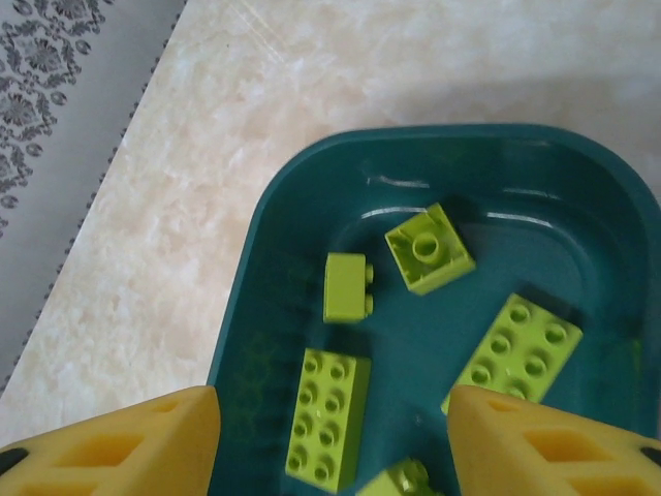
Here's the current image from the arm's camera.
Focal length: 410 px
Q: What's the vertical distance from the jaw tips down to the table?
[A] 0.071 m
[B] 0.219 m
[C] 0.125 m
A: [C] 0.125 m
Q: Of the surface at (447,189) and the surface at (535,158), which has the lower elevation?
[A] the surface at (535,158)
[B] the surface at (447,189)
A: [B] the surface at (447,189)
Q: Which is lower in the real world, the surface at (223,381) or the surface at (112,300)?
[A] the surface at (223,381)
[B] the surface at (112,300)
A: [B] the surface at (112,300)
